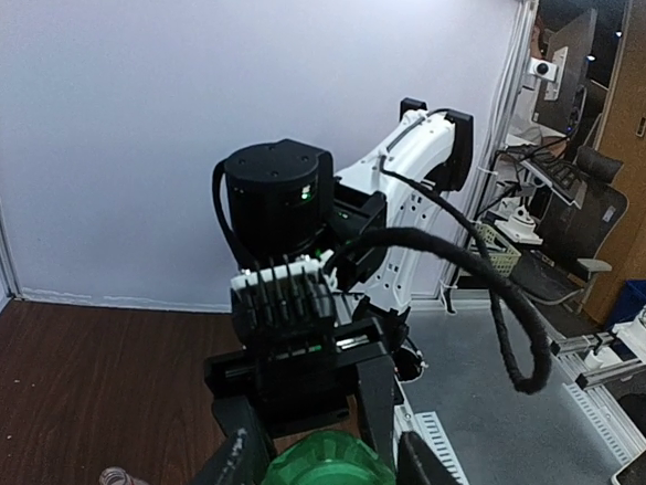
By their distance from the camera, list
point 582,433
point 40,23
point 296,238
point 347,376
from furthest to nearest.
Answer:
point 582,433
point 40,23
point 296,238
point 347,376

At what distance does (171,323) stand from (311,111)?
0.467 meters

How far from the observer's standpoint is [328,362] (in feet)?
0.574

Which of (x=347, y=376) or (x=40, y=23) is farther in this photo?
(x=40, y=23)

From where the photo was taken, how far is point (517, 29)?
582 millimetres

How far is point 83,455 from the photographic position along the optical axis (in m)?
0.375

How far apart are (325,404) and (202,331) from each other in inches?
19.96

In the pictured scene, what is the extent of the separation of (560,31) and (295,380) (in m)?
0.825

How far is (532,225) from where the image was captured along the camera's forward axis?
126.4cm

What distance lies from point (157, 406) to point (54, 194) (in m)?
0.451

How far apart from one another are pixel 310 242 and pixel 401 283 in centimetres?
31.4

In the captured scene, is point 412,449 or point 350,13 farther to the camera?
point 350,13

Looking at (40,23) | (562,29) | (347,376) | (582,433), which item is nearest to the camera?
(347,376)

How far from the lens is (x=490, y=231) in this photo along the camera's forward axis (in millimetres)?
1142

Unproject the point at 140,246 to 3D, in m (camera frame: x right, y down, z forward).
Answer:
(-0.361, 0.007, 0.678)

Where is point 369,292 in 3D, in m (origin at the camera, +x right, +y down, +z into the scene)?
(0.068, 0.073, 0.540)

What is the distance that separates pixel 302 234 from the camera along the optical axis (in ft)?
0.739

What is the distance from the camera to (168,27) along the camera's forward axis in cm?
50.7

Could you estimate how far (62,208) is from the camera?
23.96 inches

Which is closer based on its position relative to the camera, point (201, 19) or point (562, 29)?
point (201, 19)

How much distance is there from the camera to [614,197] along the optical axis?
158.9 centimetres

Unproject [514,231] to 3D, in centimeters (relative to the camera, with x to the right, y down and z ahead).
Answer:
(71.3, -4.6, 126.6)

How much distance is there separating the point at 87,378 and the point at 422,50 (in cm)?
80.2
